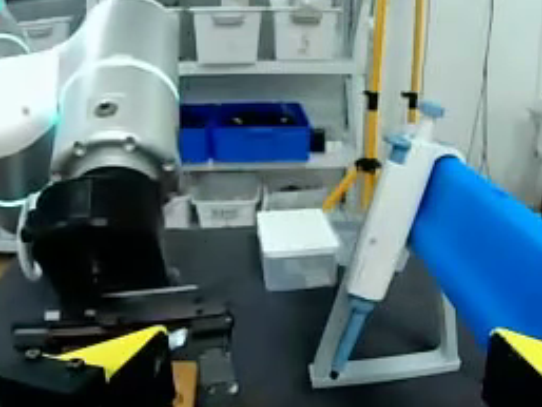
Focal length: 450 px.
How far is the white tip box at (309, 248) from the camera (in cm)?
60.4
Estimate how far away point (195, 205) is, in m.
1.994
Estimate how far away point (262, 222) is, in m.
0.654
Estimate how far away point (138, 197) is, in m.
0.208
